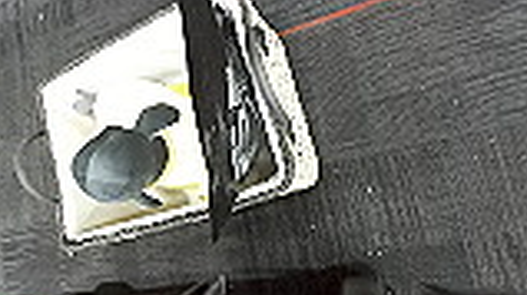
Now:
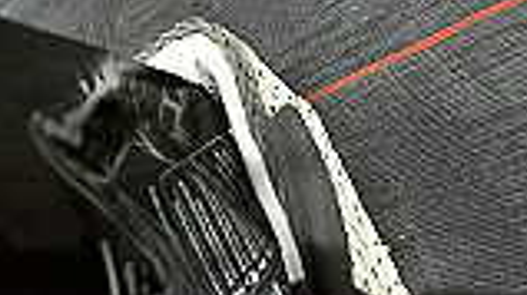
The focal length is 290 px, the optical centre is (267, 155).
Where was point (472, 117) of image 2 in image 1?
[359, 56]
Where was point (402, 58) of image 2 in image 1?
[333, 18]
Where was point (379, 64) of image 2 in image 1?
[320, 20]
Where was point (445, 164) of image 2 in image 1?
[341, 79]
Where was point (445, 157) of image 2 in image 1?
[342, 76]
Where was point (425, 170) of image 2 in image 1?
[331, 82]
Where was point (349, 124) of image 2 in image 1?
[298, 52]
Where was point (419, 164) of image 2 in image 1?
[329, 78]
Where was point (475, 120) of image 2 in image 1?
[360, 58]
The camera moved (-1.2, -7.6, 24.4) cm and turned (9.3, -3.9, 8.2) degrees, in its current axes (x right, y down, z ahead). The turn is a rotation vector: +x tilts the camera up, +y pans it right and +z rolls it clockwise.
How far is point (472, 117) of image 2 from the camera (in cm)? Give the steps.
Match in image 1: (359, 56)
Lens distortion: small
Without the rotation = (359, 56) rotated by (-9.3, 3.9, -8.2) degrees = (365, 91)
Disparity in x = 365 - 472 = -107 px
Pixels from centre = 365 - 267 = 98 px
Depth = (focal length * move right - pixels from centre * move ahead) / disparity = (290 * (-1.2) - 98 * 24.4) / (-107) = (-348 - 2391.2) / (-107) = -2739.2 / (-107) = 25.6 cm
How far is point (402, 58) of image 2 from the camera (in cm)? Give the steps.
Match in image 1: (333, 18)
Lens distortion: small
Without the rotation = (333, 18) rotated by (-9.3, 3.9, -8.2) degrees = (333, 61)
Disparity in x = 333 - 402 = -69 px
Pixels from centre = 333 - 267 = 66 px
Depth = (focal length * move right - pixels from centre * move ahead) / disparity = (290 * (-1.2) - 66 * 24.4) / (-69) = (-348 - 1610.4) / (-69) = -1958.4 / (-69) = 28.4 cm
